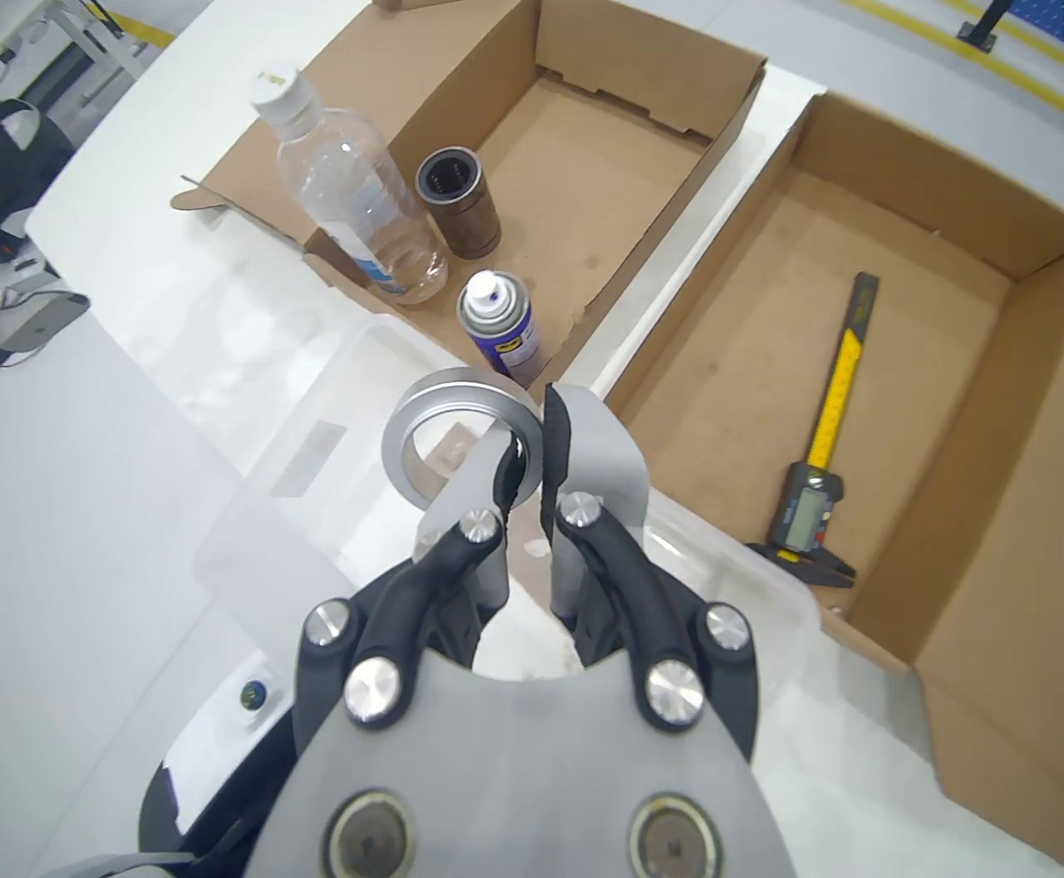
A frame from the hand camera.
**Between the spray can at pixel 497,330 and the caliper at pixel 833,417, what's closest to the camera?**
The spray can

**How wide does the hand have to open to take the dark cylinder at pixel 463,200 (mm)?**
Approx. 48 mm

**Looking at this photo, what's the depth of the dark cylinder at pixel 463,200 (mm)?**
Approx. 286 mm

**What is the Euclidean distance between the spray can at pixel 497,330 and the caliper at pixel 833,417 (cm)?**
Approx. 24.1 cm

